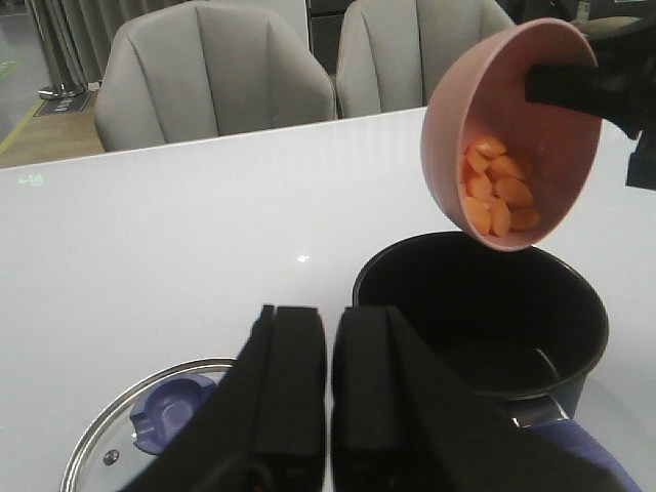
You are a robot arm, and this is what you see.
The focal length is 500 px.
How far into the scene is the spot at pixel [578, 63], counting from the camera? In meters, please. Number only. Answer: 0.297
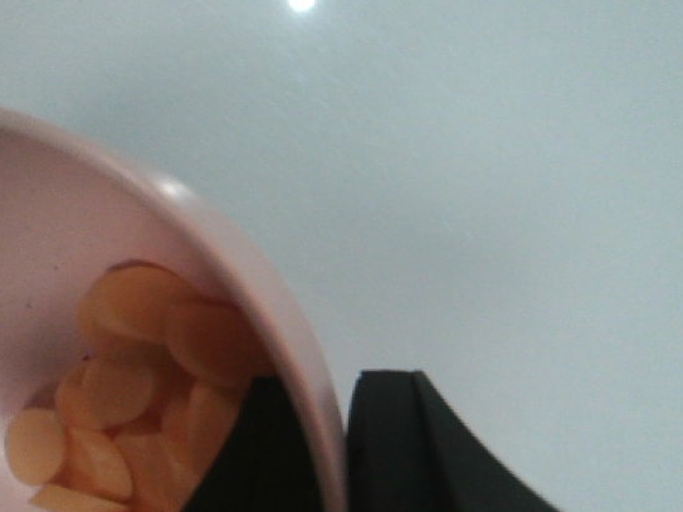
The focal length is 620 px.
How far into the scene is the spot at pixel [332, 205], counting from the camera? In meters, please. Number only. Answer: 0.257
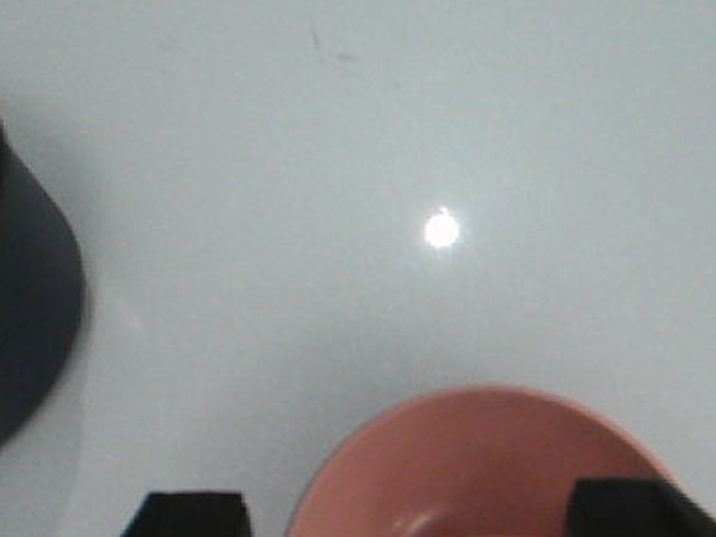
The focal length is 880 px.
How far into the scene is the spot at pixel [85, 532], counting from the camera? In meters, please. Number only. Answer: 0.344
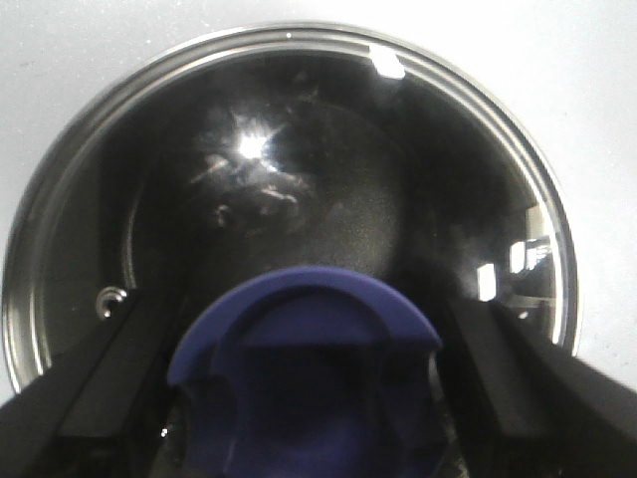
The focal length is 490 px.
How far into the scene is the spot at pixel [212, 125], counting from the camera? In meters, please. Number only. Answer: 0.180
